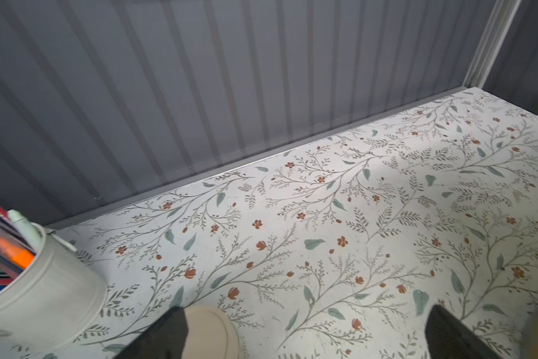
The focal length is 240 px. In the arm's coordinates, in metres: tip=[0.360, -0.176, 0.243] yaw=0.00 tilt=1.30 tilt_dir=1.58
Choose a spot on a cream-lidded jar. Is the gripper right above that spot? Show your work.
Cream-lidded jar: at (209, 347)
Going straight down, the gripper lands: below the picture
Error right in the picture ≈ -0.097 m
Error up in the picture ≈ 0.033 m
Picture right, in the arm's axes = (cos(yaw), sin(yaw)) = (cos(0.00), sin(0.00)) = (1.000, 0.000)
Picture up, in the arm's axes = (-sin(yaw), cos(yaw)) = (0.000, 1.000)
Move = error right · picture right + error up · picture up = -0.097 · (1.000, 0.000) + 0.033 · (0.000, 1.000) = (-0.097, 0.033) m
New position = tip + move = (0.360, -0.176) + (-0.097, 0.033) = (0.263, -0.143) m
Length of the move = √((-0.097)² + 0.033²) = 0.102 m
Lined up (within 0.02 m)? 0.102 ≥ 0.02, so no
